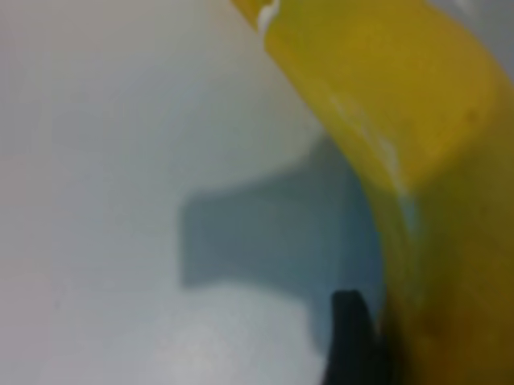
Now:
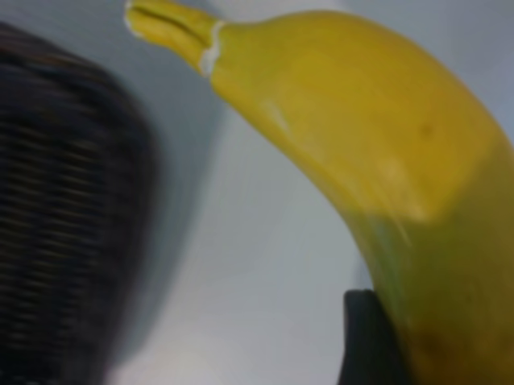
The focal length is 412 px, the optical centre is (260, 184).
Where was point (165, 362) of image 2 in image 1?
out of view
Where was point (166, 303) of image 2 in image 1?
out of view
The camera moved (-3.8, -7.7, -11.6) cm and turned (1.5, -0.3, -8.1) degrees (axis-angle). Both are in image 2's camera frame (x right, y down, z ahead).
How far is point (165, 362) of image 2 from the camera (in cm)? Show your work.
In image 1: out of view, so can't triangulate
Depth by eye ≈ 24.9 cm
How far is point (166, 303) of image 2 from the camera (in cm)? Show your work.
In image 1: out of view, so can't triangulate
Depth by eye ≈ 24.8 cm
